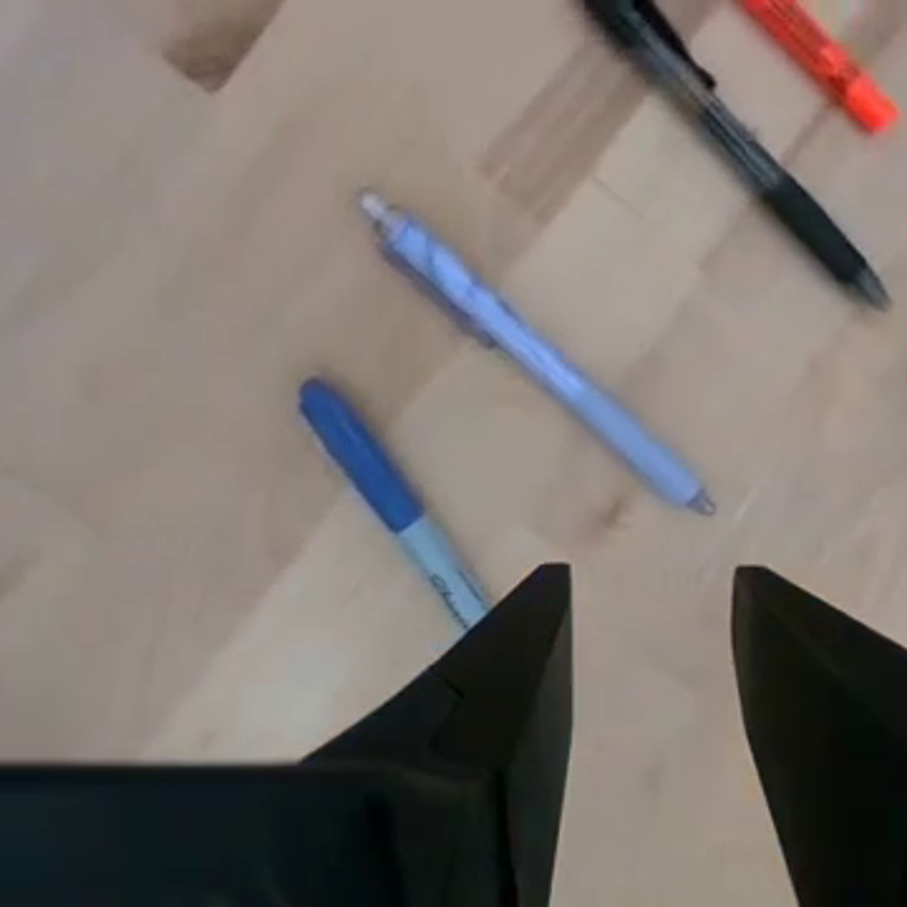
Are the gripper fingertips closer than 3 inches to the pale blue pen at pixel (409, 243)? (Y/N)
N
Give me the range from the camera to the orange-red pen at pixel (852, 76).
~9.6 inches
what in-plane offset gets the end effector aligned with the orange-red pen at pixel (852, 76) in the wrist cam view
right by 3.0 inches, up by 3.0 inches
